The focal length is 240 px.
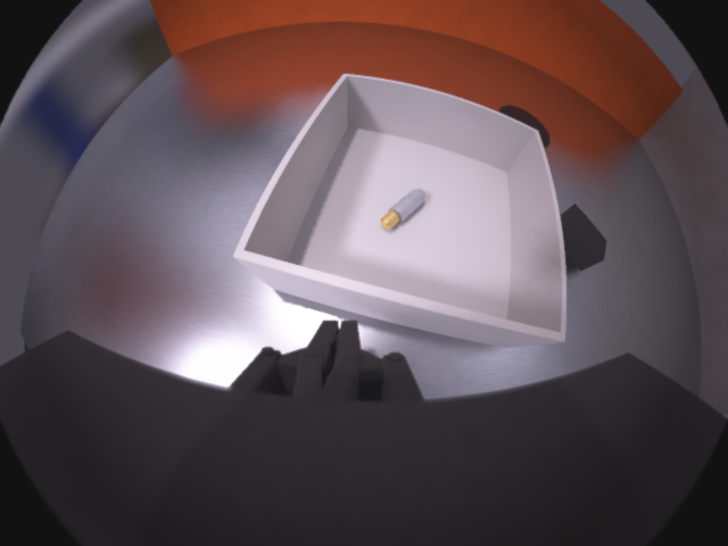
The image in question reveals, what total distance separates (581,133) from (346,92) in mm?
508

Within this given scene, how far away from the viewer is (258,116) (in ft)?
0.85

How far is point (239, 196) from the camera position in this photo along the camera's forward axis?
218 mm

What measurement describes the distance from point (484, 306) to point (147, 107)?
2.388 feet

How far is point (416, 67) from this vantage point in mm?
318

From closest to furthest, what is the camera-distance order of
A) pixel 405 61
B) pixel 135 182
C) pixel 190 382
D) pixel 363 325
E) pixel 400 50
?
pixel 190 382
pixel 363 325
pixel 135 182
pixel 405 61
pixel 400 50

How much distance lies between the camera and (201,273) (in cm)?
19.1

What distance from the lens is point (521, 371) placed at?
0.569 feet

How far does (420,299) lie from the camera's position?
118 mm

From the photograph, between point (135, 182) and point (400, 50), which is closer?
point (135, 182)

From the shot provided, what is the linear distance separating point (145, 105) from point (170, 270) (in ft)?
1.72

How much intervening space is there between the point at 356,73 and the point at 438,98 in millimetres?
211

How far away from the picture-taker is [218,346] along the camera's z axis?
0.17 metres

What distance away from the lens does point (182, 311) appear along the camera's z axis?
0.18 metres

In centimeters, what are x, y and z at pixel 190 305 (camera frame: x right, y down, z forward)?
(-15.8, 3.0, 18.2)

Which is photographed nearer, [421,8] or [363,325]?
[363,325]

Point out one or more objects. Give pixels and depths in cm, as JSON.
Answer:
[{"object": "bin", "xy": [439, 249], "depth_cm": 20.2}, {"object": "block", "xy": [581, 239], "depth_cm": 18.1}, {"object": "plug", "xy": [403, 208], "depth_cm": 19.6}]

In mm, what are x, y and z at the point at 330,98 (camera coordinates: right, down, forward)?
(-28, -148, 169)
